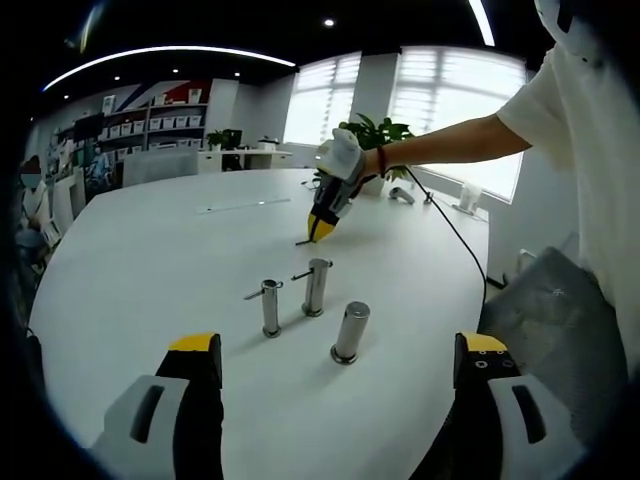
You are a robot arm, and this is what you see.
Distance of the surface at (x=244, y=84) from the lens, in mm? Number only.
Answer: 3834
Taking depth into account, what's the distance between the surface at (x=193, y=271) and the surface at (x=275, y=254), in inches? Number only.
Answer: 5.3
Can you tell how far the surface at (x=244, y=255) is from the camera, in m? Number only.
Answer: 0.314
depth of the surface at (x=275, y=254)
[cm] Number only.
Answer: 33.3
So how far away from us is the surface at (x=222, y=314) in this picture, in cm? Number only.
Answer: 19.9
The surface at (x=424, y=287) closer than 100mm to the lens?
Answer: no
